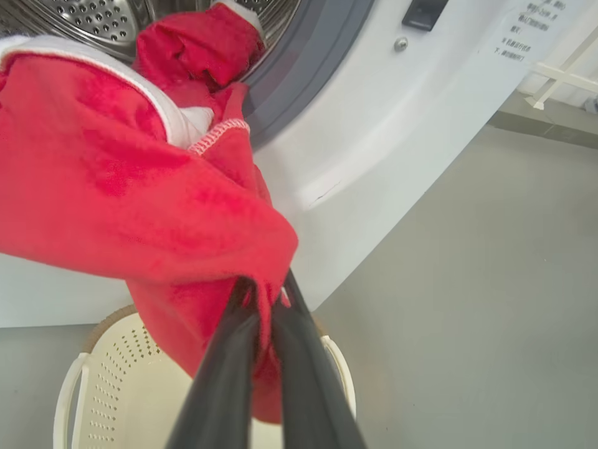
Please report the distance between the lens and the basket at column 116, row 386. About 0.382 m
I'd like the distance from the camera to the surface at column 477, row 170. About 1.163 m
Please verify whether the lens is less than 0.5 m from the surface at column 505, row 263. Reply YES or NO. NO
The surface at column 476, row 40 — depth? About 0.204 m
